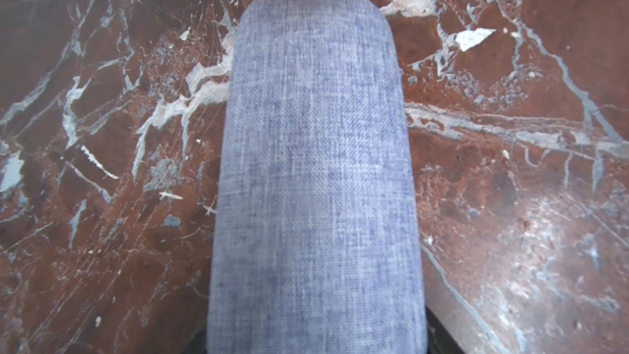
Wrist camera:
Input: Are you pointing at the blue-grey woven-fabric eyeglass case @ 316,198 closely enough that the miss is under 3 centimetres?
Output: No.
